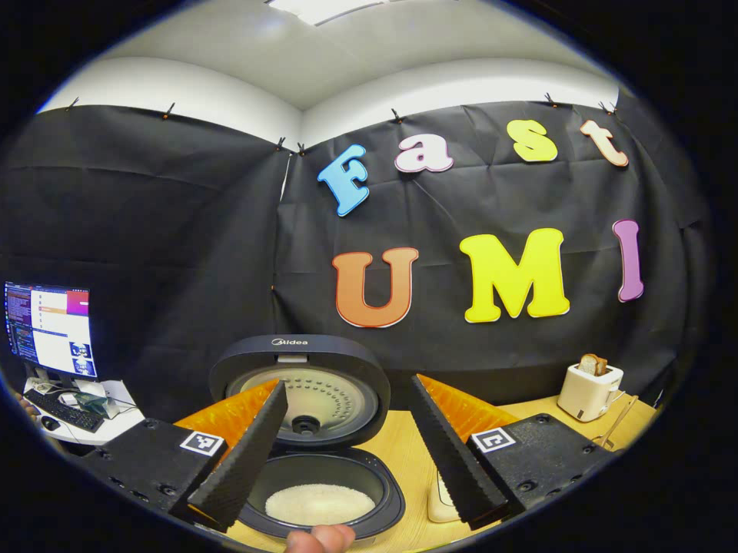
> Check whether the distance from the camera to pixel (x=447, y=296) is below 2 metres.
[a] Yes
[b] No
a
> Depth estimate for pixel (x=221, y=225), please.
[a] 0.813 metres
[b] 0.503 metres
a
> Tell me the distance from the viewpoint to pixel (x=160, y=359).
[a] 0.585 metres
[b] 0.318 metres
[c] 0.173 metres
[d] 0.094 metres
a
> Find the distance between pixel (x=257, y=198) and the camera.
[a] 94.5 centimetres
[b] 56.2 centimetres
a
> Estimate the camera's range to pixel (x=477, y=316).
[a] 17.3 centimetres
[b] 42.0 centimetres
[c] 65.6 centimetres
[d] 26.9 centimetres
c
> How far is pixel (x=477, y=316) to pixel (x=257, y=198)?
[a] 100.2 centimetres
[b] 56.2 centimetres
a
